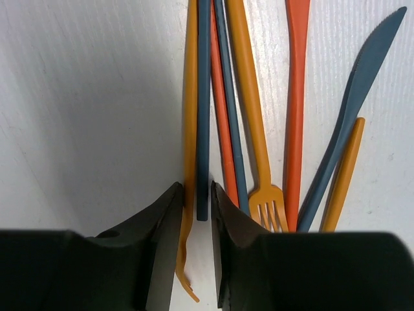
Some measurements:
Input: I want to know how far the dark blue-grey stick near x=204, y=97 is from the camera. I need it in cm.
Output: Approximately 13.1 cm.
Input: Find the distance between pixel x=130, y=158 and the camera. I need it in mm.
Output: Approximately 140 mm.
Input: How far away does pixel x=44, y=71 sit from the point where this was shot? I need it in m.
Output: Approximately 0.119 m.
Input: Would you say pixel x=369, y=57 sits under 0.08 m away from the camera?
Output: Nope.
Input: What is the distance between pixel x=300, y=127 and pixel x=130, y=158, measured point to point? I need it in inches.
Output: Approximately 3.8 in.
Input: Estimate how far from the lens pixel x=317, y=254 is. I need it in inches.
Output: Approximately 1.3 in.
